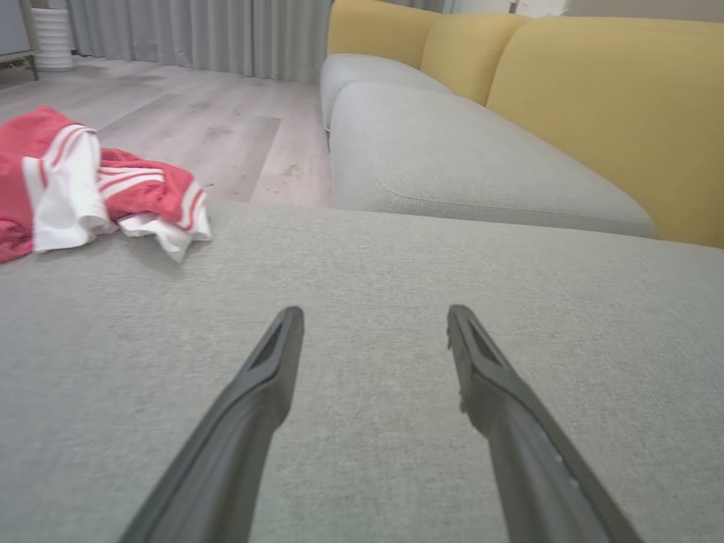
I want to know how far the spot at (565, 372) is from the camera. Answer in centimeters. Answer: 21.7 cm
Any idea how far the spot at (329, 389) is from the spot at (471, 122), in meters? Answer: 0.918 m
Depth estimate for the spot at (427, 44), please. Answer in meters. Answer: 2.393 m
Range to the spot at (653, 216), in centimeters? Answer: 70.1 cm
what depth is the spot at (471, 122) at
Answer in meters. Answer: 0.940 m
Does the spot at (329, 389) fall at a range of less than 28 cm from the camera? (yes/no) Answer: yes
